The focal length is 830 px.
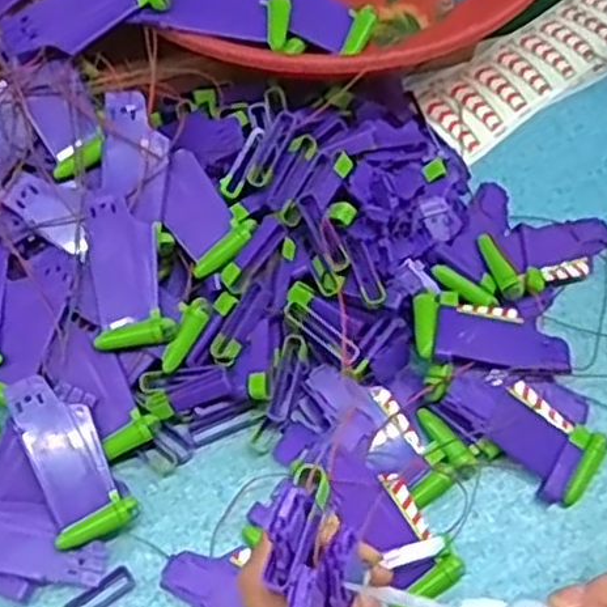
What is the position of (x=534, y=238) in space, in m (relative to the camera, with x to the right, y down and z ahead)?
(0.139, -0.039, 0.509)

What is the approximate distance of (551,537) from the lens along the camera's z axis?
0.44 metres

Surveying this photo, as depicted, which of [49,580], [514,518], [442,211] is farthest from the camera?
[442,211]

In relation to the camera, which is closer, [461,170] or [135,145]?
[135,145]

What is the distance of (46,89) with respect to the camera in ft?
1.50

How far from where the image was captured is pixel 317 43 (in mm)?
488

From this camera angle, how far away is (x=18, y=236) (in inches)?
18.20

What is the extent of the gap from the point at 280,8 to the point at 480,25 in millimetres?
113

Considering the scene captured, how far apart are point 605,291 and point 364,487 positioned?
0.20m

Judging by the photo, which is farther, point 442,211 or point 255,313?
point 442,211

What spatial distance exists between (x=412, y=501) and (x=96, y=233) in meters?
0.22

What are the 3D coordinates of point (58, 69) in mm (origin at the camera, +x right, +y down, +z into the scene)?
(-136, -130, 460)

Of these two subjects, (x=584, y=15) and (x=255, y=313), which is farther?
(x=584, y=15)

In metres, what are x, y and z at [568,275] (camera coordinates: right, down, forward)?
(0.157, -0.017, 0.503)

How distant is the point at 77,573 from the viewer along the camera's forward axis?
406 mm

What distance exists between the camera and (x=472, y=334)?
468 millimetres

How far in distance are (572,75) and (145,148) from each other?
1.012 ft

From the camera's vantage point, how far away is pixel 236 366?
447 mm

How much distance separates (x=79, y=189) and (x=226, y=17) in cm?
12.7

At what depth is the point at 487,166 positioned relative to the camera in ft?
1.81

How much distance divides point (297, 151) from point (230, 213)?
0.05m

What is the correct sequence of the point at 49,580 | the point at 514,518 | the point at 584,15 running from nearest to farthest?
the point at 49,580
the point at 514,518
the point at 584,15

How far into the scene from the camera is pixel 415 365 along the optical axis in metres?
0.48
